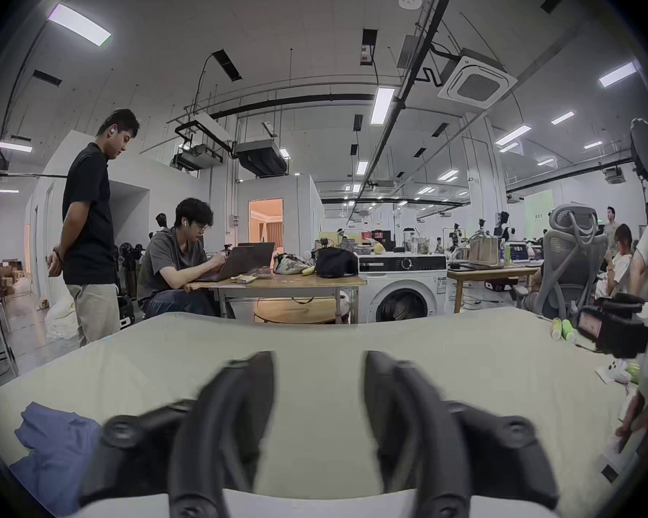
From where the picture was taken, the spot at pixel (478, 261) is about 1.2 m away.
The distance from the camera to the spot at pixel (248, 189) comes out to 6.0 m.
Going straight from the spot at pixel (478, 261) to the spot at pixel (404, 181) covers 7.8 m.
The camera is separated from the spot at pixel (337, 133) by 6.8 m.
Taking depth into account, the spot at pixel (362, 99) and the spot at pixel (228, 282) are 3.9 m apart.
